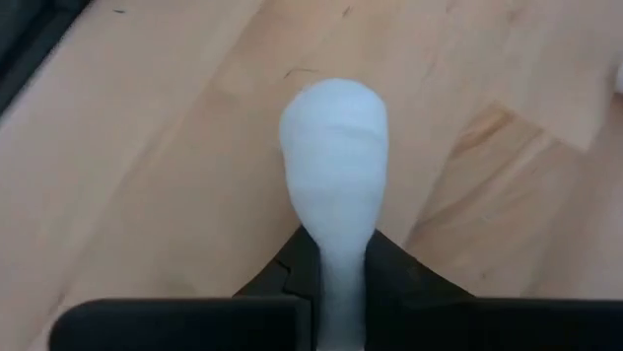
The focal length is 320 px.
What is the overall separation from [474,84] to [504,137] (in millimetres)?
24

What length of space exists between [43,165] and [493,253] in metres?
0.168

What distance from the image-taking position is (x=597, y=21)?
0.131m

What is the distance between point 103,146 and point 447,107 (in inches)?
5.14

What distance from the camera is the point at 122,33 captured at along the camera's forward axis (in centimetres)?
12.3

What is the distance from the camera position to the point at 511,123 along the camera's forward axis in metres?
0.123

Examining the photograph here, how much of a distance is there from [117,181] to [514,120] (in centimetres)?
15.2

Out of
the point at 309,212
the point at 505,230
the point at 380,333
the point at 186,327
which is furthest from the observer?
the point at 505,230

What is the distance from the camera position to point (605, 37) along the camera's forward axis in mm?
130

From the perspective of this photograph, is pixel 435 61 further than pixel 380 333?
Yes

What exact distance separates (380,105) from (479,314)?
0.087m

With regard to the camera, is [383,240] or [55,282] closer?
[383,240]

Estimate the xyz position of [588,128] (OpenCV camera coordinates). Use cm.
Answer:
(10.8, -1.8, 12.4)

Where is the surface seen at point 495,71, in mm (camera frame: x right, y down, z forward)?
(73, -41, 126)

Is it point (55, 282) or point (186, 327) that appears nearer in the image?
point (186, 327)

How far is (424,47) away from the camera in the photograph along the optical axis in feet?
0.414

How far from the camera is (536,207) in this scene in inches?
4.69

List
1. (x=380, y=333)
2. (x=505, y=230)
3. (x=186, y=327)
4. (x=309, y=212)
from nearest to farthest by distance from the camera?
(x=186, y=327)
(x=380, y=333)
(x=309, y=212)
(x=505, y=230)

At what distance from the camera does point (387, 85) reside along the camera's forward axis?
4.87 inches

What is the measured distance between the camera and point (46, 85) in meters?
0.119

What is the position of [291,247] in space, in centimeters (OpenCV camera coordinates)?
(-0.5, 1.8, 8.1)

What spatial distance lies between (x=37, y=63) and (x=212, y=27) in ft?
0.224

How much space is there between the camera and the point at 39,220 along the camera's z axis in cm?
11.3
